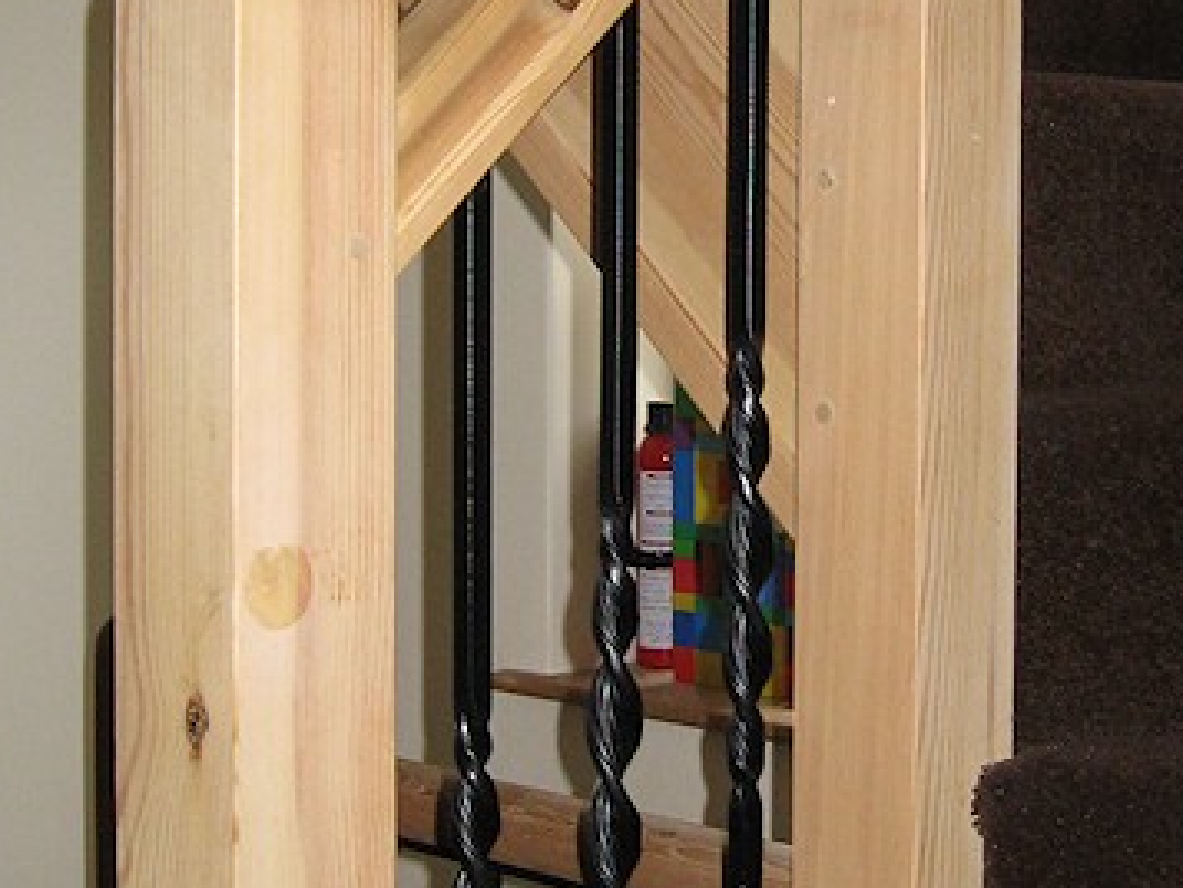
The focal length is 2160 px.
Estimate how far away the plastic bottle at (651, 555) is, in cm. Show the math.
Edges: (655, 403), (653, 672)
True span ~ 30.3 cm
Apparent span = sqrt((655 - 653)**2 + (672 - 403)**2) = 269 px
Distance = focal length * true span / apparent span = 2160 * 30.3 / 269 = 243.3 cm
